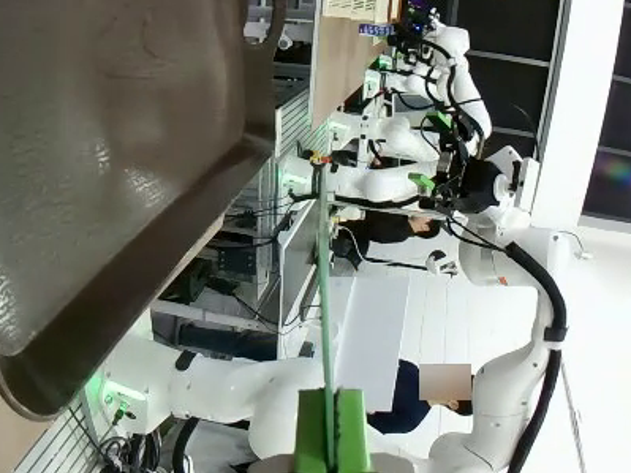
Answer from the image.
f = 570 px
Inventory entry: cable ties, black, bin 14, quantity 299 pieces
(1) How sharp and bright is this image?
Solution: The image is somewhat soft and grainy, with bright white areas on the right.
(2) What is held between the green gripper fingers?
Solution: A long, thin green stick is held between the green gripper fingers.
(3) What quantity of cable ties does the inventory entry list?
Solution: 299 pieces
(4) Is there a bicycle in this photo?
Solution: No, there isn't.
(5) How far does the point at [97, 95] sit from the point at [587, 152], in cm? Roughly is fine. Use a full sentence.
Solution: Measured point to point, the point at [587, 152] and the point at [97, 95] are 636 cm apart.
